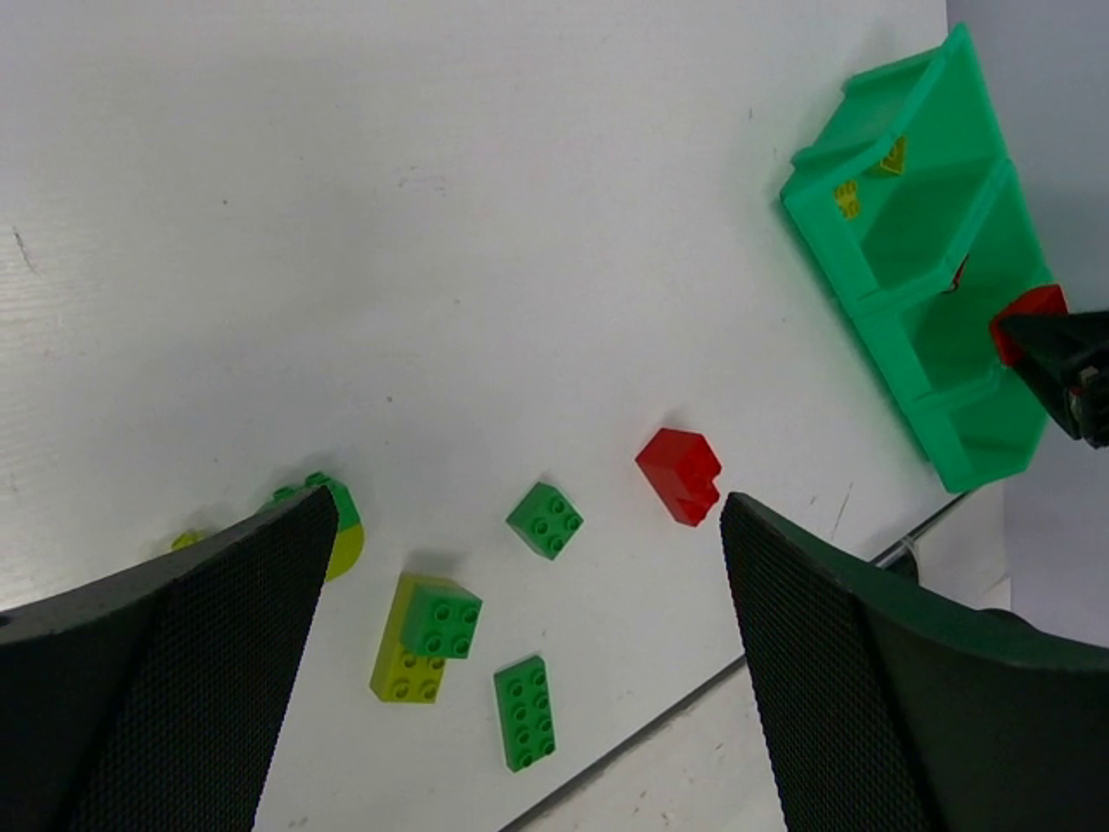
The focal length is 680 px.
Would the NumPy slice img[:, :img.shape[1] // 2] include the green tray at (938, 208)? no
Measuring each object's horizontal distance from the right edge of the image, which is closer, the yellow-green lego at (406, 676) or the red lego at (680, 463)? the red lego
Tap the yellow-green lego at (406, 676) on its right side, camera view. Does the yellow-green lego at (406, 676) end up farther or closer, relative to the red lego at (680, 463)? farther
